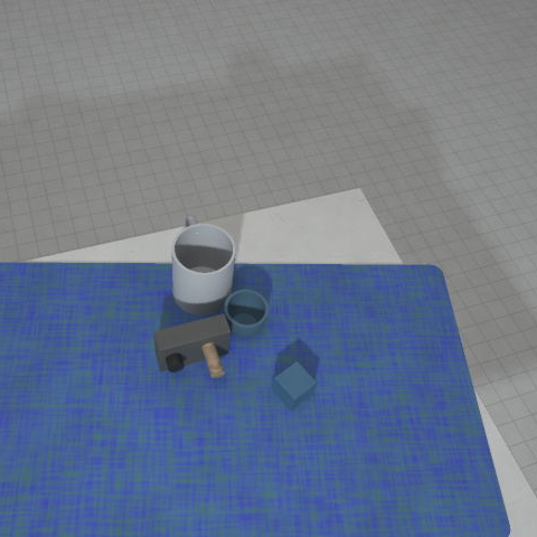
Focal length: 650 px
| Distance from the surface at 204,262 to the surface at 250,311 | 3.3in |
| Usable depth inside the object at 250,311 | 1.4in |
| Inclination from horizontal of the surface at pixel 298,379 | 0 deg |
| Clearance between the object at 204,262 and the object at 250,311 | 0.3in |
